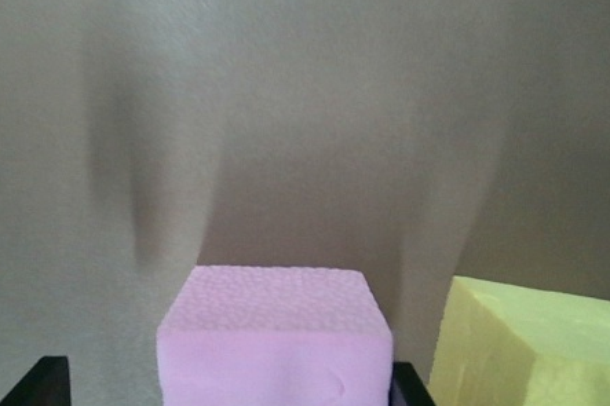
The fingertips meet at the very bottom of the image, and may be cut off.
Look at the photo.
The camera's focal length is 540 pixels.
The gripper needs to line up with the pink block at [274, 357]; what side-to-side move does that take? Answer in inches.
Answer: 0.5 in to the right, approximately.
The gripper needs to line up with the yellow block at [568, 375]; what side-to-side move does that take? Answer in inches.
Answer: 3.3 in to the right, approximately.
